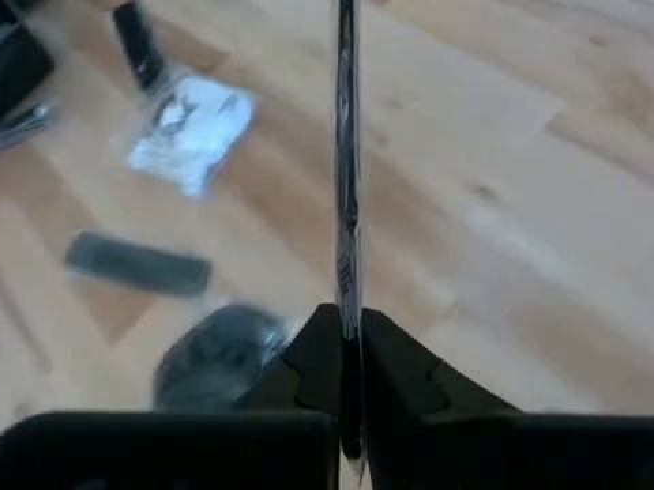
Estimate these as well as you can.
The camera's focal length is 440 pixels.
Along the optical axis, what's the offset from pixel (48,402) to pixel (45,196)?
67mm.

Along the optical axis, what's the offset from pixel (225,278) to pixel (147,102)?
75mm.

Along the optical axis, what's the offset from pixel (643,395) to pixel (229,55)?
147mm.

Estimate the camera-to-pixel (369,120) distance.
301mm.

